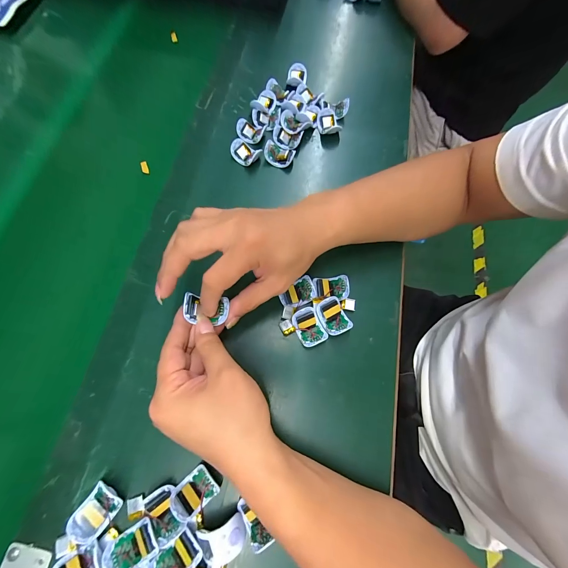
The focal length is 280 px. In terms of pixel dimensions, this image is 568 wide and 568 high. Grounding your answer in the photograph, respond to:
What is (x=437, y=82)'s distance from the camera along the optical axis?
63.1cm

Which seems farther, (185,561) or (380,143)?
(380,143)

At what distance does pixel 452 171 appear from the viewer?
322 mm

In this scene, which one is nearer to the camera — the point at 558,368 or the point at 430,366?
the point at 558,368

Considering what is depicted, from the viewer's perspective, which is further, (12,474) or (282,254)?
(12,474)

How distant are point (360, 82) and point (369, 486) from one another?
0.588 metres

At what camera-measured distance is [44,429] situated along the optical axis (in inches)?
19.39

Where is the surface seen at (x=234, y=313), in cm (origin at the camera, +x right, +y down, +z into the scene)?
(-4.8, 2.8, 26.5)

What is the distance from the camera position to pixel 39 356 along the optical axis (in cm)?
55.0

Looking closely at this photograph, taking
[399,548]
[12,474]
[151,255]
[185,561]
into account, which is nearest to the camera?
[399,548]

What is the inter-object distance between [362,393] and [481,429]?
11.9cm

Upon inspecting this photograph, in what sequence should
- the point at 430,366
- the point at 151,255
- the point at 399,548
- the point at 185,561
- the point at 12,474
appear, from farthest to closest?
the point at 12,474 → the point at 430,366 → the point at 151,255 → the point at 185,561 → the point at 399,548

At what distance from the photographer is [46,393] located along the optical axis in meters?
0.525

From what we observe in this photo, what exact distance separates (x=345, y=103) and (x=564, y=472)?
18.93 inches

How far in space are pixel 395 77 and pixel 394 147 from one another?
16.8cm

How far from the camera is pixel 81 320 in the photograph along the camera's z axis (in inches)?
23.76

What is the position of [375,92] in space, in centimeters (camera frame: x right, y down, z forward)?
(15.9, -33.2, 48.1)

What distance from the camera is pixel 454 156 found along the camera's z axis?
0.327 m

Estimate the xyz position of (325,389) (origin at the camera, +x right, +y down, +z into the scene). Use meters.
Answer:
(0.047, 0.121, 0.317)

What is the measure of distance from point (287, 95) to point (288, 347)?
38.9 cm

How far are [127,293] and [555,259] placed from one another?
0.420 meters

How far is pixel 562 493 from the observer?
18.1cm

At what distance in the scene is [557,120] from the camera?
243 millimetres
